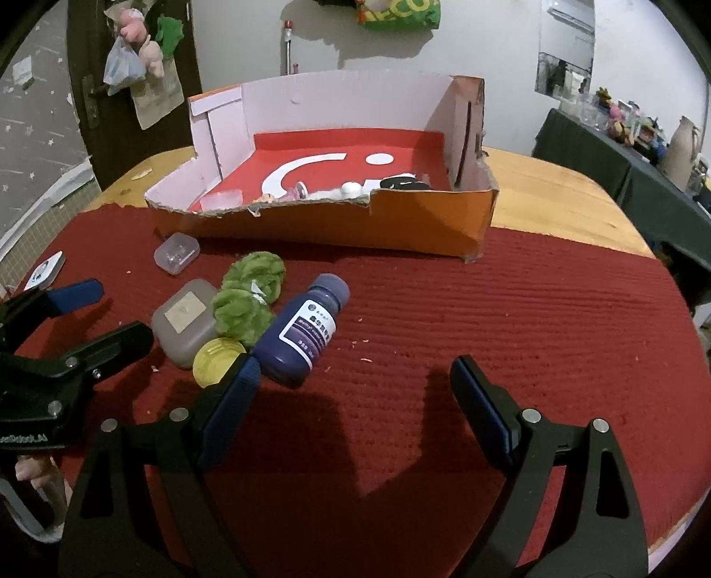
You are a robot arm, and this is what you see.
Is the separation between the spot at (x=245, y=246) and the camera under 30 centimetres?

Yes.

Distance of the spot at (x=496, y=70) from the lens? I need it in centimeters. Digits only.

80.5

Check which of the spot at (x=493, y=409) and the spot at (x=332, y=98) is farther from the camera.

spot at (x=332, y=98)

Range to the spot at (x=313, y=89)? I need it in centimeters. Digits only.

28.3

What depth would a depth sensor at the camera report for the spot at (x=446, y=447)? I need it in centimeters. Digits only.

9.9

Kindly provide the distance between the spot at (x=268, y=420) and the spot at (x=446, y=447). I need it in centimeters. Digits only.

8.1

